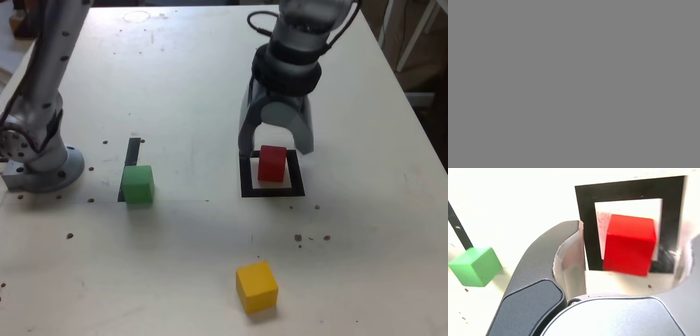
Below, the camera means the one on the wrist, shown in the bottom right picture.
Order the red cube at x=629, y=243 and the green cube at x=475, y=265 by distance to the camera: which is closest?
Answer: The red cube.
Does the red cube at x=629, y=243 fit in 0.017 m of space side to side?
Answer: No.
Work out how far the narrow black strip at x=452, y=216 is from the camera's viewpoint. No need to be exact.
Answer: 0.24 m.
